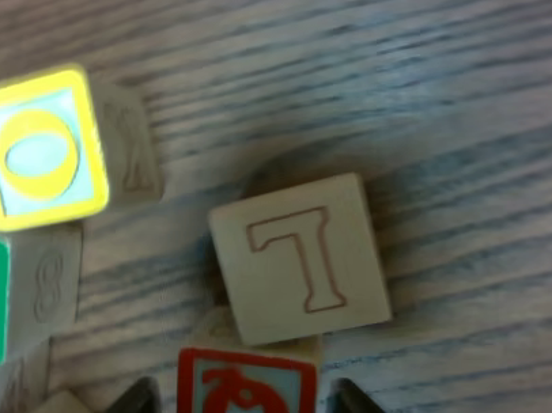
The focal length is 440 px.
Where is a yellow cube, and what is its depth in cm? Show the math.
Location: (30, 113)
Opposite edges: (22, 78), (56, 222)
Size in the image = sqrt((56 - 22)^2 + (222 - 78)^2) = 148 px
True size: about 3.1 cm
Distance from the camera = focal length * true size / size in the image = 440 * 3.1 / 148 = 9.2 cm
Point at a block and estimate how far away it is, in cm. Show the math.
Location: (292, 234)
Opposite edges: (224, 281), (375, 245)
Size in the image = sqrt((375 - 224)^2 + (281 - 245)^2) = 155 px
True size: about 3.0 cm
Distance from the camera = focal length * true size / size in the image = 440 * 3.0 / 155 = 8.5 cm
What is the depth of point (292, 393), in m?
0.09
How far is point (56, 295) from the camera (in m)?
0.12
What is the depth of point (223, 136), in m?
0.12
